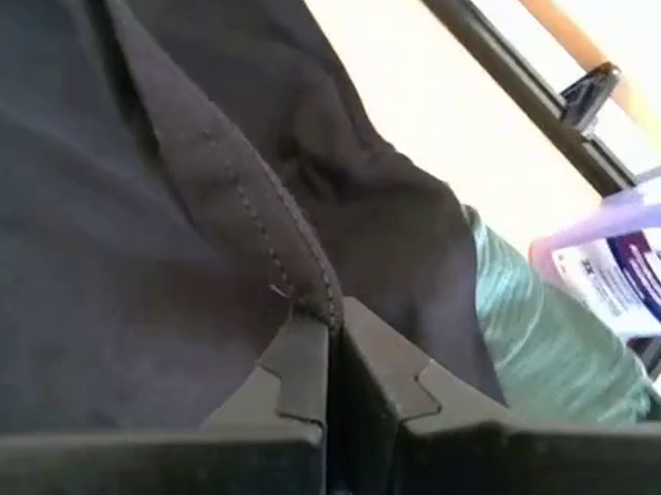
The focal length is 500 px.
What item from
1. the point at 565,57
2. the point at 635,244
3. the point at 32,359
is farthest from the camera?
the point at 565,57

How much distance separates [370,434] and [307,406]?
0.020 metres

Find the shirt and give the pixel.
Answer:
[250, 196]

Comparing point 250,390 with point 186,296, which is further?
point 186,296

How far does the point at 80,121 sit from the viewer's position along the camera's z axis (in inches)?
10.53

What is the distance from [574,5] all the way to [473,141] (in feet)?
0.549

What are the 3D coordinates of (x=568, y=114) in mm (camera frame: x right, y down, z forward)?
(191, -109, 424)

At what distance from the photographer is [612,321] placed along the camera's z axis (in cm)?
37.0

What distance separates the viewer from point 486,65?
426 millimetres

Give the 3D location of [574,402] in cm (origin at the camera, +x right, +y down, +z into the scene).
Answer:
(14.0, 9.0, 30.4)

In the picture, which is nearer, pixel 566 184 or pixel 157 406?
pixel 157 406

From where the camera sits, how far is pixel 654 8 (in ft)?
1.427

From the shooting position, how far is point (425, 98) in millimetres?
399

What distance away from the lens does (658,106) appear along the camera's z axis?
448mm

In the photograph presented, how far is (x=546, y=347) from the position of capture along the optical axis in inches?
12.13

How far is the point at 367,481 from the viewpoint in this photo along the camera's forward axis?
0.268 ft

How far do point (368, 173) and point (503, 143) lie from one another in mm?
160

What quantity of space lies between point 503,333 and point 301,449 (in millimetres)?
287
